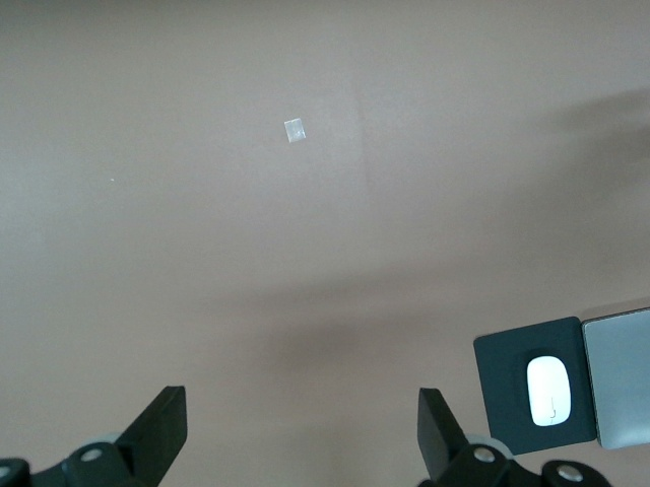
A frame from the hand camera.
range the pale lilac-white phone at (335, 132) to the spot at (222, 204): Not found.
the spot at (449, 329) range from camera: 595 mm.
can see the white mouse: Yes.
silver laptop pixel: (622, 378)
